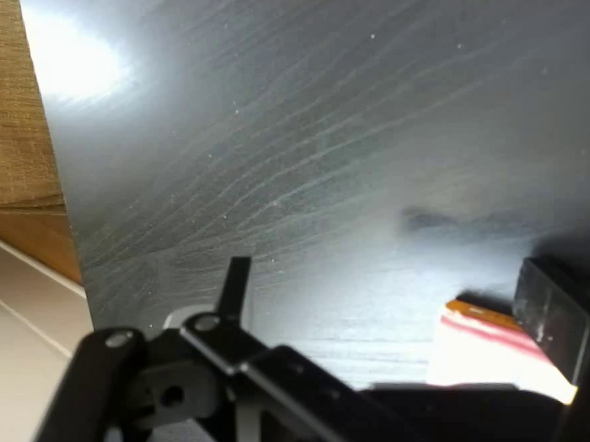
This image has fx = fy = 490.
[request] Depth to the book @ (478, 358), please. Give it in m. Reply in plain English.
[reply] Looking through the camera, the book @ (478, 358) is about 0.171 m away.
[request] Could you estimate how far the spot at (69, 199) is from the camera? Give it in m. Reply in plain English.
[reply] Along the camera's viewing axis, the spot at (69, 199) is 0.344 m out.
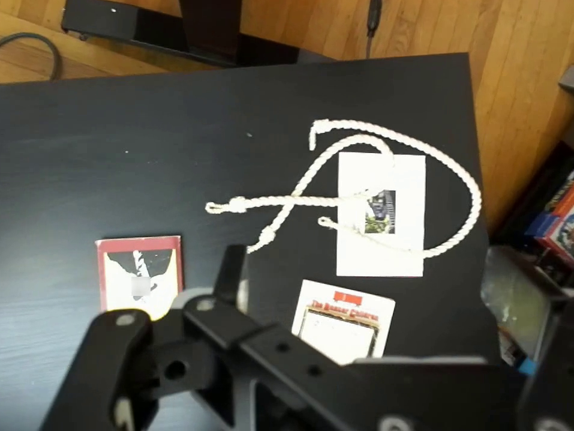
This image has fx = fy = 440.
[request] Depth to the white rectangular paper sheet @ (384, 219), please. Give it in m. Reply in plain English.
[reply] Looking through the camera, the white rectangular paper sheet @ (384, 219) is about 0.642 m away.
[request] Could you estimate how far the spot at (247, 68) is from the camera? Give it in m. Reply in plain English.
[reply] Along the camera's viewing axis, the spot at (247, 68) is 0.618 m out.
